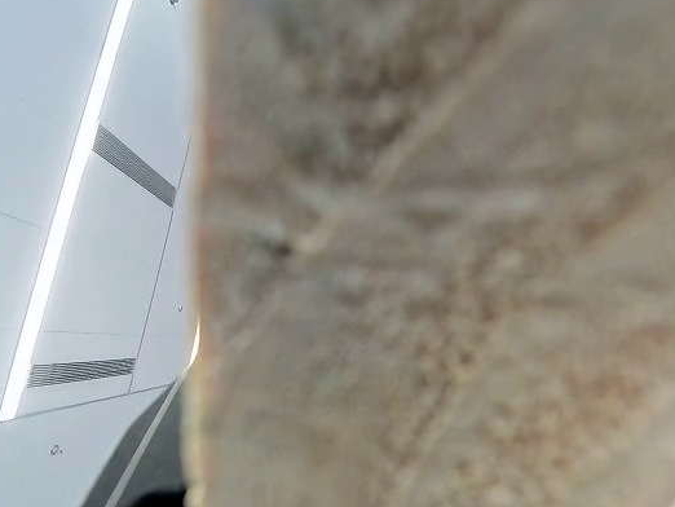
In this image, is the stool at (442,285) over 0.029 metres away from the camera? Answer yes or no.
Yes

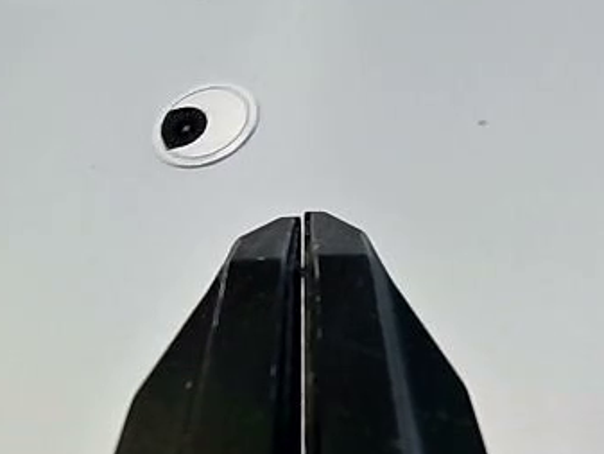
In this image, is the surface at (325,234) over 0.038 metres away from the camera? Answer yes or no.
Yes

